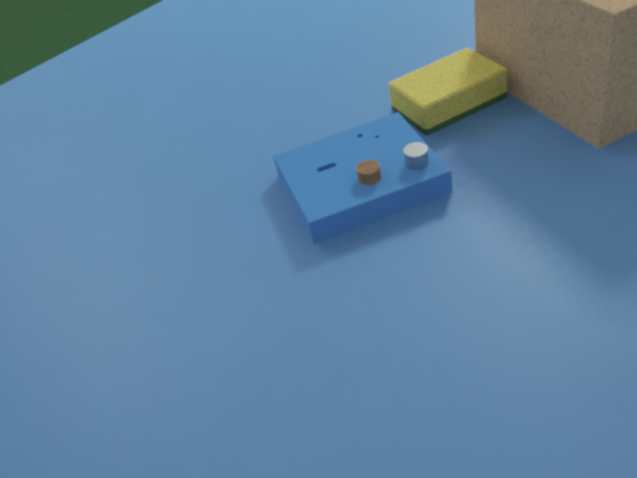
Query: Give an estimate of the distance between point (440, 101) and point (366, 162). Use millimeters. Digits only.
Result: 114
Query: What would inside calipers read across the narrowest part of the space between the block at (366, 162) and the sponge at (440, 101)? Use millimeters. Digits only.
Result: 15
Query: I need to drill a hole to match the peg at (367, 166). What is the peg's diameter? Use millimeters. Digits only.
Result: 21
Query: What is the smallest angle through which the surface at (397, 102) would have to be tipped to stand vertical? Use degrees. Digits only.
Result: 1
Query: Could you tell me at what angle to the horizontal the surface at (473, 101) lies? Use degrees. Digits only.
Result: 89
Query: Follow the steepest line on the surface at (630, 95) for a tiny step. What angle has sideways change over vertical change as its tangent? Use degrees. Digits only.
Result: 0
